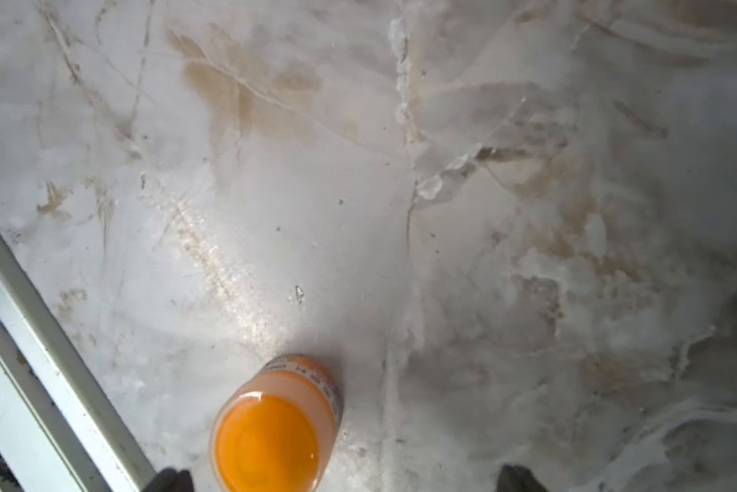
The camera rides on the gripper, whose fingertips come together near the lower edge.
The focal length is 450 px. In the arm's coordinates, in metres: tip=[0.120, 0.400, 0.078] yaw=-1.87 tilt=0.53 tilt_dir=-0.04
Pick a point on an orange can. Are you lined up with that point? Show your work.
Orange can: at (280, 418)
Spot straight below the gripper: (374, 400)
Offset right in the picture: about -0.022 m
Offset up in the picture: about 0.005 m (measured in the arm's xy plane; from this camera angle, the point appears below the landing spot)
Picture right, in the arm's axes = (cos(yaw), sin(yaw)) = (cos(-1.87), sin(-1.87)) = (-0.295, -0.956)
Picture up, in the arm's axes = (-sin(yaw), cos(yaw)) = (0.956, -0.295)
Move = offset right * picture right + offset up * picture up = -0.022 * (-0.295, -0.956) + 0.005 * (0.956, -0.295) = (0.011, 0.020) m
Target = tip + move = (0.120, 0.400) + (0.011, 0.020) = (0.131, 0.420) m
Length of the move = sqrt(0.011^2 + 0.020^2) = 0.023 m
Lined up (within 0.02 m)? 0.023 >= 0.02, so no
